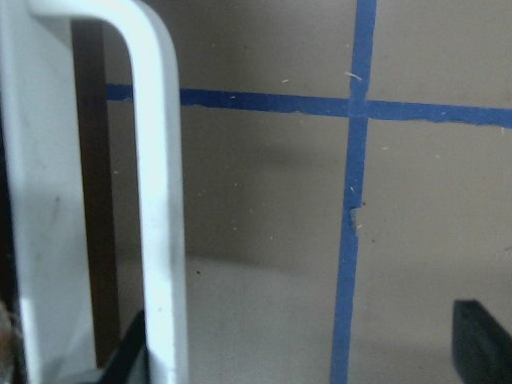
- jaws-to-white bar handle translation: left 7.4 cm, then up 10.1 cm, then back 2.0 cm
